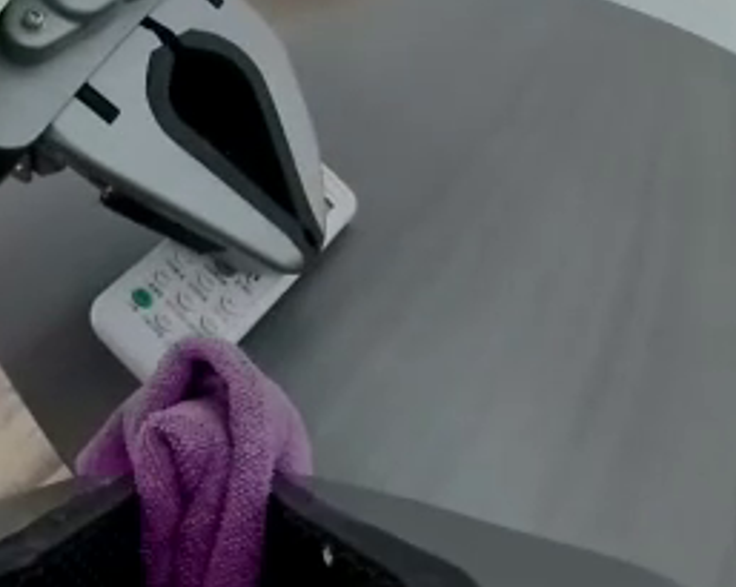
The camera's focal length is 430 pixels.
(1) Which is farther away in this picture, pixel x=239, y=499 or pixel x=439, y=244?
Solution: pixel x=439, y=244
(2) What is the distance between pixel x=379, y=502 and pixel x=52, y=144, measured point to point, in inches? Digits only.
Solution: 4.7
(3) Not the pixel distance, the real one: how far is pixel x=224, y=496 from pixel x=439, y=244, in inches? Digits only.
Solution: 6.3
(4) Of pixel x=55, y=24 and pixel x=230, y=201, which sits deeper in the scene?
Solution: pixel x=230, y=201
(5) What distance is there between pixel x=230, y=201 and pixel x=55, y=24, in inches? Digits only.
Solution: 2.8
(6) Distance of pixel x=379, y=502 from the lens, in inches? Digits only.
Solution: 3.8
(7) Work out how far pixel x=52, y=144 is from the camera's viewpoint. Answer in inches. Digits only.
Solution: 3.4
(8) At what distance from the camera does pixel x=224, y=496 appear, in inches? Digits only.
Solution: 3.5
